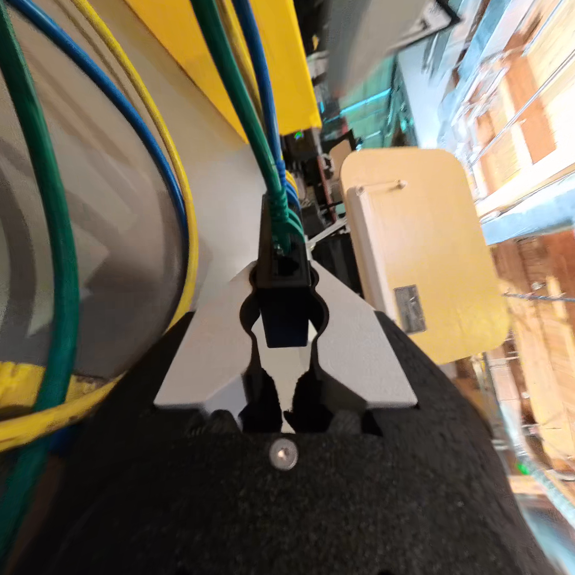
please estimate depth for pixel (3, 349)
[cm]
Approximately 7.4 centimetres.
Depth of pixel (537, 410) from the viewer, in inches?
I'd estimate 165.3 inches.
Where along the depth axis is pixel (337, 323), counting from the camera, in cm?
Estimated at 8.9 centimetres.
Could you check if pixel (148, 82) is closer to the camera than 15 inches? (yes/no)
yes
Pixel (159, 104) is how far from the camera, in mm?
Estimated at 173 millimetres.
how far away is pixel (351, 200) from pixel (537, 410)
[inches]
Just about 243.1 inches.
